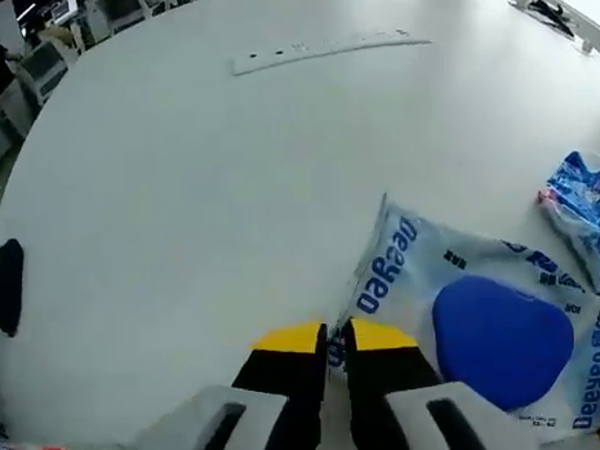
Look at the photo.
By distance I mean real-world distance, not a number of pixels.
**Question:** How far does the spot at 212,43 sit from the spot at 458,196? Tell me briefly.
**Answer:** Looks like 40.4 centimeters.

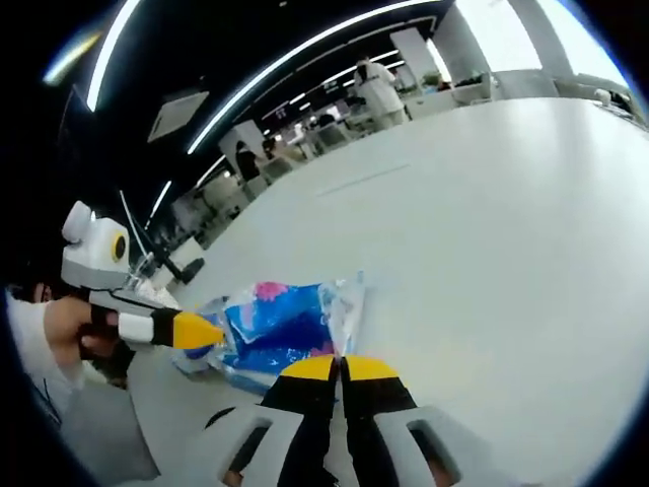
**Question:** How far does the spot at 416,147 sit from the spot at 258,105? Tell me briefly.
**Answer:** Looks like 568.3 centimeters.

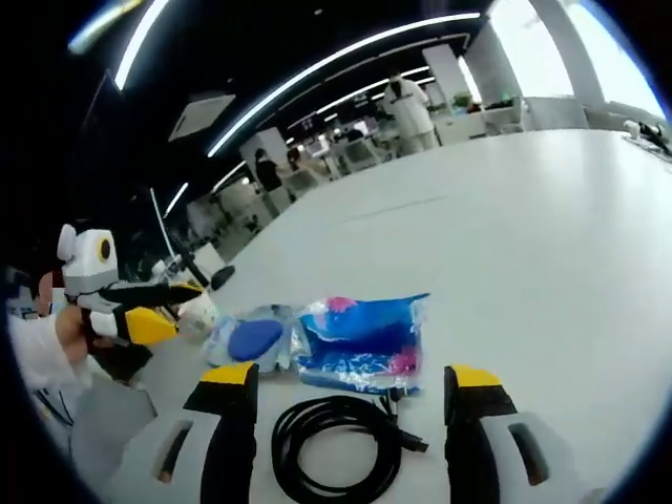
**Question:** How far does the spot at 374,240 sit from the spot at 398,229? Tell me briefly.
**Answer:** Looks like 4.8 centimeters.

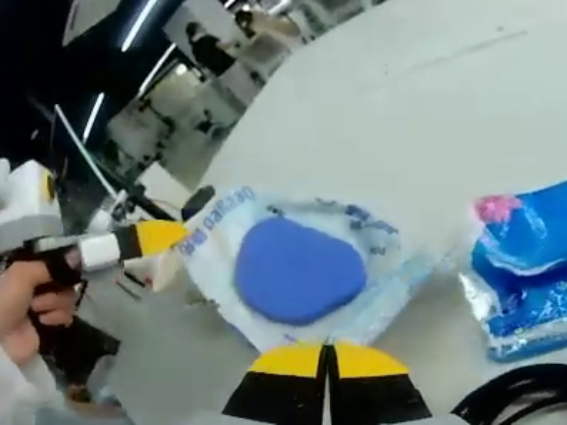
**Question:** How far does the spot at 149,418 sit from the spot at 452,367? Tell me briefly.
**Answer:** Looks like 38.5 centimeters.

